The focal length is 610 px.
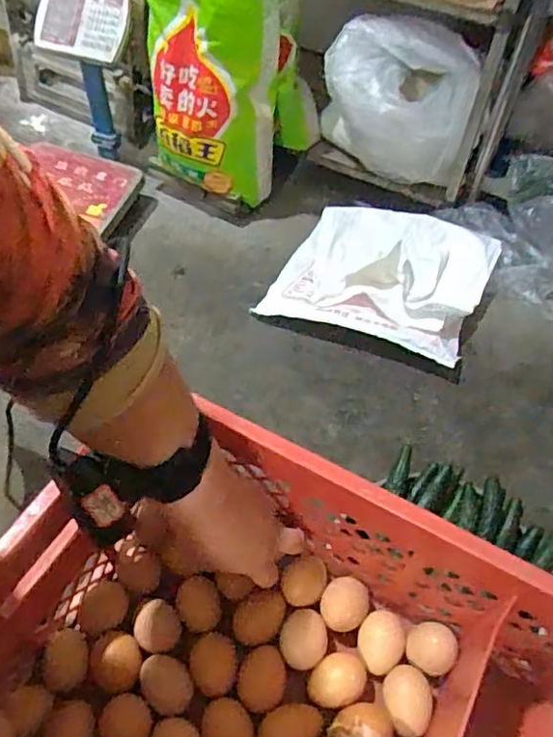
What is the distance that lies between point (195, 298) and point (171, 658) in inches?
44.91

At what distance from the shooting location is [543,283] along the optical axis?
1602mm

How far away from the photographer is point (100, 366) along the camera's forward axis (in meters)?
0.339

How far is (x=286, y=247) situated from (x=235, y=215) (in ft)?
0.646

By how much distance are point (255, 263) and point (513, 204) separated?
69.8cm

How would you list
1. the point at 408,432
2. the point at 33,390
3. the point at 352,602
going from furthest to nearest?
the point at 408,432, the point at 352,602, the point at 33,390

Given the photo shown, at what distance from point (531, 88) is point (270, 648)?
172.4 centimetres

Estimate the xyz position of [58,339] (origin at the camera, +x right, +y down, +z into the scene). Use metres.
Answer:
(-0.112, -0.015, 0.313)

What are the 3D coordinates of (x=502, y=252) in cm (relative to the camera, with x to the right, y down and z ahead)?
(60.0, -30.8, 164.3)

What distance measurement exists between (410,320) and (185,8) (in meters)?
0.843

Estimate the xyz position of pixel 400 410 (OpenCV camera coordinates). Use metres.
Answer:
(0.278, 0.095, 1.376)

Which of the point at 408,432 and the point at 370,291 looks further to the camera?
the point at 370,291

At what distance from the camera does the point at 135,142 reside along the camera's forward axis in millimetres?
1992

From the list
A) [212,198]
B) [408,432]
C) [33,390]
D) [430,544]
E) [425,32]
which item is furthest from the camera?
[212,198]

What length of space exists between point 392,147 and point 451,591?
1.410 meters

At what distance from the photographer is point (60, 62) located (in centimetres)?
193.8

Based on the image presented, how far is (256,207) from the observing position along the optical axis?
173.7cm

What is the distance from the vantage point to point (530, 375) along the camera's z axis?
1517 millimetres

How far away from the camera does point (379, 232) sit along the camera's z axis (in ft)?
5.368

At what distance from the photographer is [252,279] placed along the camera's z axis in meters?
1.621

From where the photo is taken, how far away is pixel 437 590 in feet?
1.607

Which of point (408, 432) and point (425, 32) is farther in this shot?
point (425, 32)
